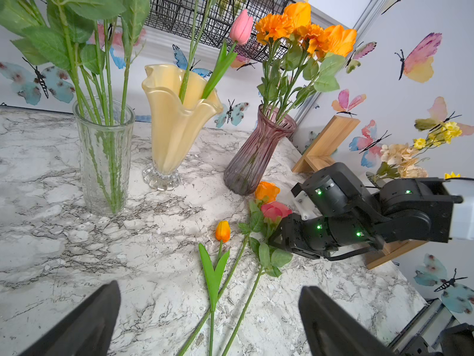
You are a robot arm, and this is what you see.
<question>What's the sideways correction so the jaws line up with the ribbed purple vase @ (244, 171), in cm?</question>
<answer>right: 9.3 centimetres</answer>
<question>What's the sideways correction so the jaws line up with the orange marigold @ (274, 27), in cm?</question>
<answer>right: 12.3 centimetres</answer>
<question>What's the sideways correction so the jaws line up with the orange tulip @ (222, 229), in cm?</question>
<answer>right: 3.0 centimetres</answer>
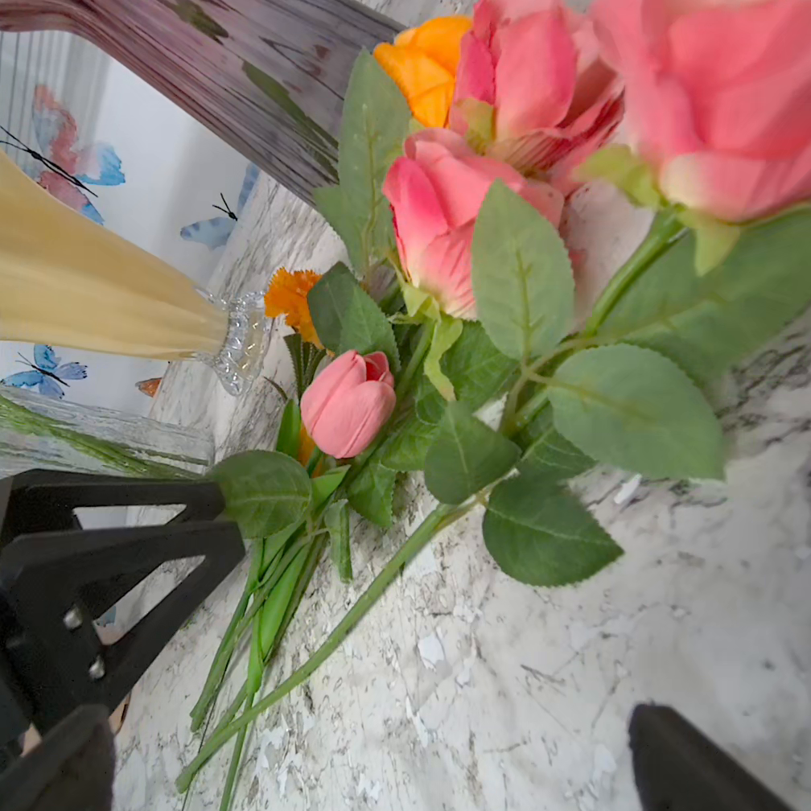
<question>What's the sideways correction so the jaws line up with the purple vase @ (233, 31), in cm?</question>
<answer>left: 6.2 centimetres</answer>
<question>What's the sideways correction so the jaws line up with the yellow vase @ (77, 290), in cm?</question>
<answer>left: 19.9 centimetres</answer>
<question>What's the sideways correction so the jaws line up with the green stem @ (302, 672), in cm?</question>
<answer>left: 3.3 centimetres</answer>
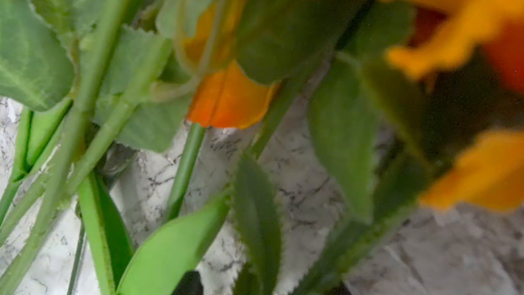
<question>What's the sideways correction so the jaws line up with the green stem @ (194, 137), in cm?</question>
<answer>left: 1.7 centimetres</answer>
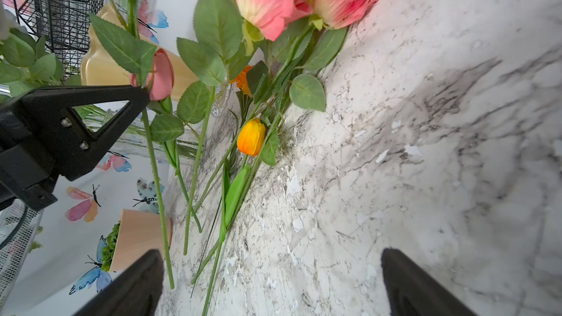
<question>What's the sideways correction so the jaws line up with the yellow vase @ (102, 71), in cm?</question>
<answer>left: 24.8 centimetres</answer>
